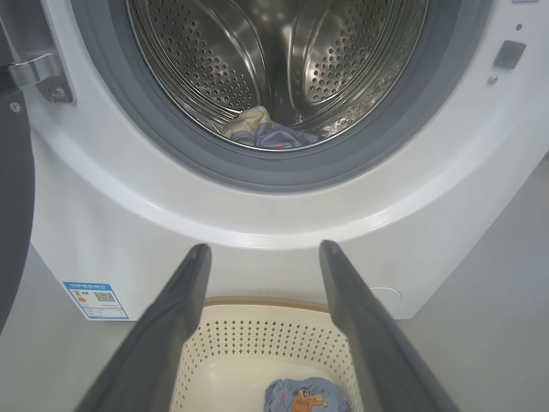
Is the spot at pixel (37, 150) less than 0.14 meters out from the lens? Return a boolean.
False
What depth does the camera see the spot at pixel (62, 109) at, in meters?
0.239 meters
Give the depth of the steel drum at (274, 57) relative to the camera. [meters]
If it isn't there, say "unknown".
0.520 meters
